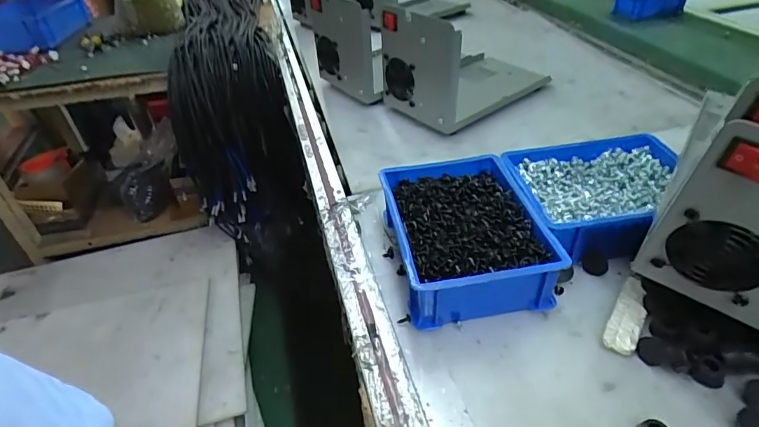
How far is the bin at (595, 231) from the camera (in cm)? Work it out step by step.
Edges: (500, 157), (676, 157)
True size ~ 20.1 cm
Size in the image = 676 - 500 = 176 px
Focal length ~ 460 px
Depth = focal length * true size / size in the image = 460 * 20.1 / 176 = 52.5 cm
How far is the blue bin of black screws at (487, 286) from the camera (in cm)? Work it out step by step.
Edges: (407, 284), (570, 258)
True size ~ 17.8 cm
Size in the image = sqrt((570 - 407)**2 + (284 - 258)**2) = 165 px
Depth = focal length * true size / size in the image = 460 * 17.8 / 165 = 49.6 cm
